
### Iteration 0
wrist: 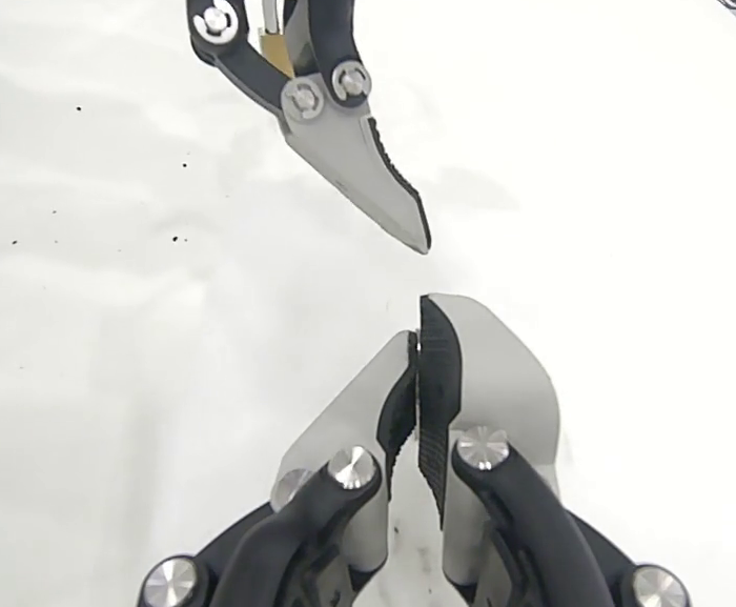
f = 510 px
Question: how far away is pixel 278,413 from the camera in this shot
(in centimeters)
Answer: 17.6 centimetres


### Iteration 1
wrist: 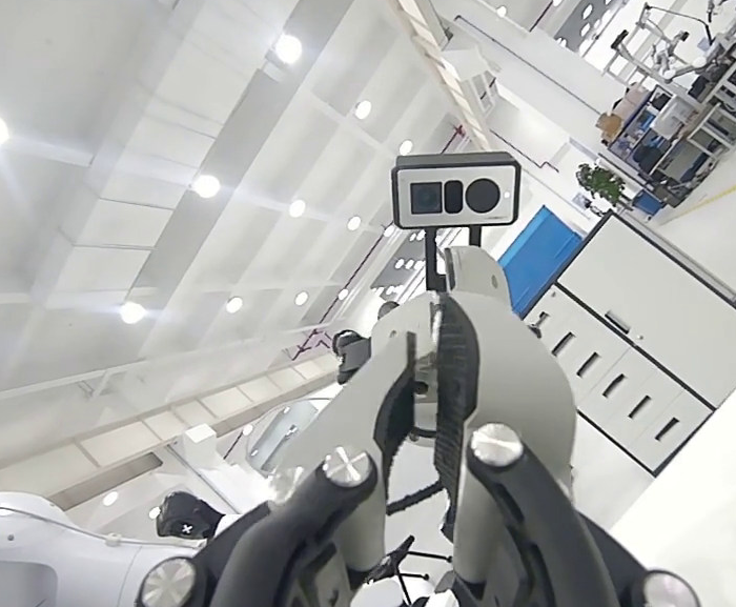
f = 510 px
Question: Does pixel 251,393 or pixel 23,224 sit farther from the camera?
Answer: pixel 251,393

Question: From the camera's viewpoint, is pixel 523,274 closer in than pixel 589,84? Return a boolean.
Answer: true

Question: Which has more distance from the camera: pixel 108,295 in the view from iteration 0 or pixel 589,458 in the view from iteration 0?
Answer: pixel 108,295 in the view from iteration 0

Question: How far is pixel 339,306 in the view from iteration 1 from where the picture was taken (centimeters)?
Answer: 689.9 centimetres


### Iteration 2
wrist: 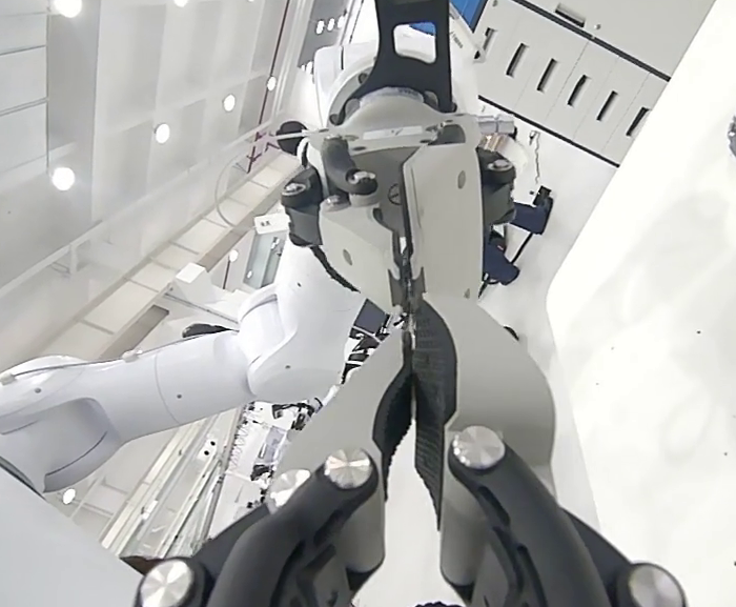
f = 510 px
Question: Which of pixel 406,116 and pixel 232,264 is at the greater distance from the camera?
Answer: pixel 232,264

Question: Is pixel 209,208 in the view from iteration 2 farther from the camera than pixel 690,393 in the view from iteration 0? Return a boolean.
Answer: true


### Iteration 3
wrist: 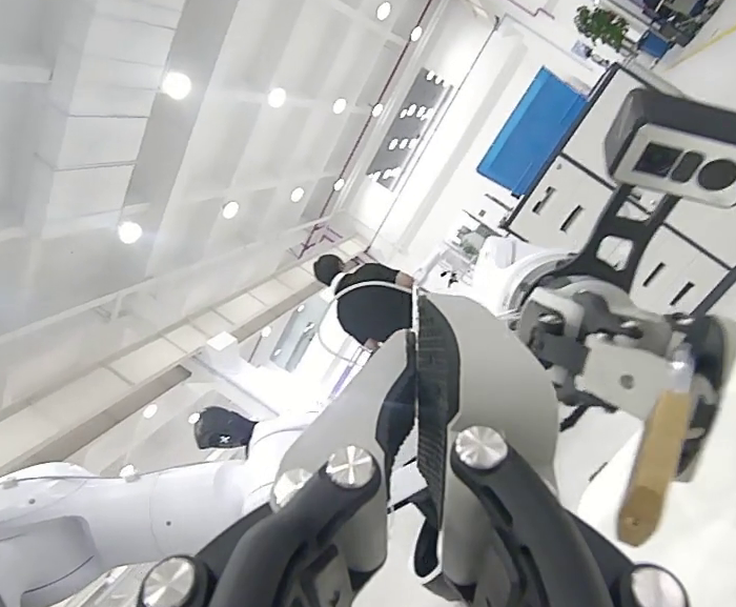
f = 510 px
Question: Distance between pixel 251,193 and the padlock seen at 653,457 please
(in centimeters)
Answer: 564.8 centimetres

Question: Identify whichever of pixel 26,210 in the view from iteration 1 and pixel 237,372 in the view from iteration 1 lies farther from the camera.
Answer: pixel 237,372 in the view from iteration 1


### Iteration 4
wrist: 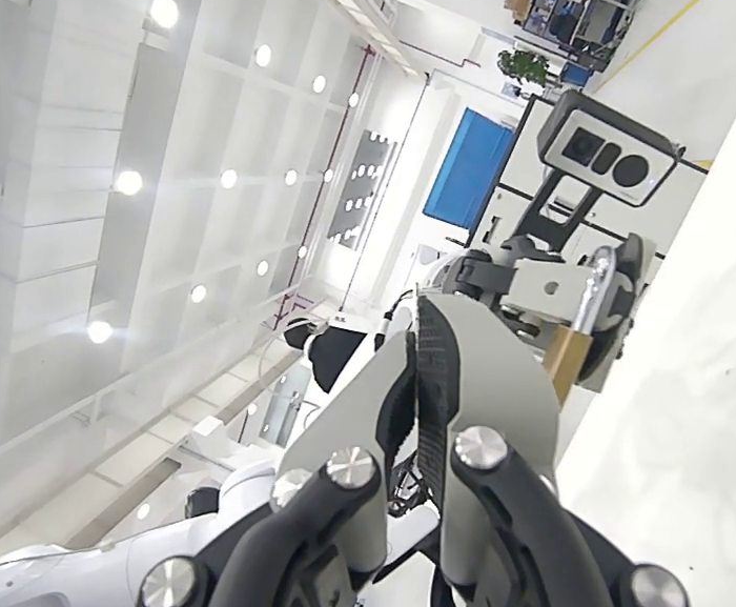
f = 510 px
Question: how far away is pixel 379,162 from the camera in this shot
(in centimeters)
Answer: 639.4 centimetres

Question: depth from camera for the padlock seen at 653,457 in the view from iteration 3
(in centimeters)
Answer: 14.7 centimetres

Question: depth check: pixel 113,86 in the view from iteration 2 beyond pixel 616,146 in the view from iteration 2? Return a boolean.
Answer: true


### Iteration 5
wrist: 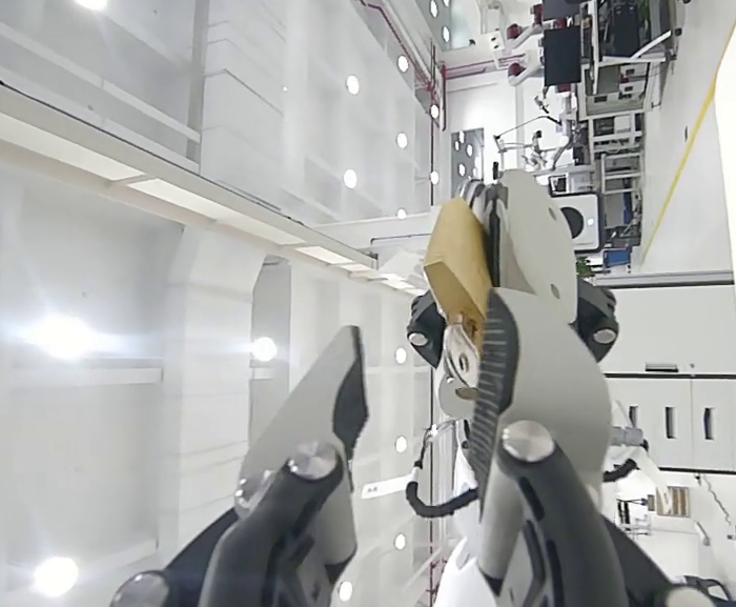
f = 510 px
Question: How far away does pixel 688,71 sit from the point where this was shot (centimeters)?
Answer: 386.4 centimetres

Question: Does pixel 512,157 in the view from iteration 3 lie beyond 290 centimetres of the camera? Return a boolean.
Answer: false

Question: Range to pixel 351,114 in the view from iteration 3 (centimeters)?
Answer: 628.8 centimetres

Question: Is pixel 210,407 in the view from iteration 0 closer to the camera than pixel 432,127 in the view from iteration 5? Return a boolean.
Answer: true

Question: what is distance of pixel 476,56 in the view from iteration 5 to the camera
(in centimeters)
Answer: 623.5 centimetres

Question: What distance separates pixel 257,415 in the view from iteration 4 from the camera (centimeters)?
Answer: 625.8 centimetres

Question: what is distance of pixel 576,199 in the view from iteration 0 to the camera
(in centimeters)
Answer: 24.5 centimetres

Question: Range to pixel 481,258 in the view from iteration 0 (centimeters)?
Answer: 22.1 centimetres

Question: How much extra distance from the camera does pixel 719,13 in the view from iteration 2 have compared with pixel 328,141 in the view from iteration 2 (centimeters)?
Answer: 23.4 centimetres

